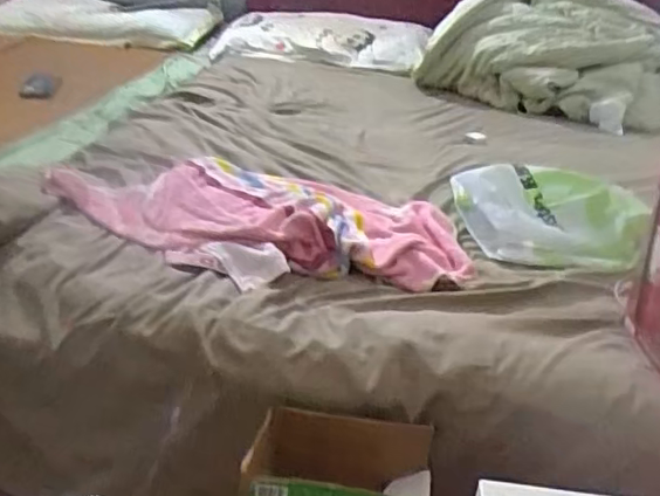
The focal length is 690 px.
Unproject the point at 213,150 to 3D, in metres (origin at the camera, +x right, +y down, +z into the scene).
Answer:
(-0.239, -0.200, 1.419)

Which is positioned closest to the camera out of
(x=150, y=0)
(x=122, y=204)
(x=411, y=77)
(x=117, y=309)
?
(x=117, y=309)

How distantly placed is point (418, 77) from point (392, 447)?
1.46m

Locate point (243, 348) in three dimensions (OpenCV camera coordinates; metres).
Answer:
(-0.101, 0.117, 0.811)

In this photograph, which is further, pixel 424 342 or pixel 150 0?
pixel 150 0

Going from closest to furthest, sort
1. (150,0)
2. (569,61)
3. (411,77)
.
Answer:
1. (569,61)
2. (411,77)
3. (150,0)

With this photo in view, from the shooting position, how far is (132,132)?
149.2 cm

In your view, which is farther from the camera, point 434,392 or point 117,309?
point 117,309

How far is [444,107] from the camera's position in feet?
6.05

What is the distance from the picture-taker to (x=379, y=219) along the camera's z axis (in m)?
1.15

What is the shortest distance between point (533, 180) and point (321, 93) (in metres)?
0.90

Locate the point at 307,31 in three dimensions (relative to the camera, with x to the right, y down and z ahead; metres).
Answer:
(-0.072, -0.687, 2.192)

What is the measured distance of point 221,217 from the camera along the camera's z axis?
1.05 meters

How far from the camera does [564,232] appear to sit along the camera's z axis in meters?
1.14

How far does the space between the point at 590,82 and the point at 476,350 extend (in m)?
1.24

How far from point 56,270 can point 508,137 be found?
1.22 meters

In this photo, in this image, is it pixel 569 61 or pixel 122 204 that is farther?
pixel 569 61

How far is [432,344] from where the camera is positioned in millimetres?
809

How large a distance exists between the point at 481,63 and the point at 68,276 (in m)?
1.31

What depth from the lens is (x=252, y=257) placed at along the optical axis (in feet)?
3.17

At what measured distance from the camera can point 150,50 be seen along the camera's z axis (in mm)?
2236

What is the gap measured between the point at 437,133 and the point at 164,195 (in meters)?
0.77

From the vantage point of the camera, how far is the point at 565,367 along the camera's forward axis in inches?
31.48
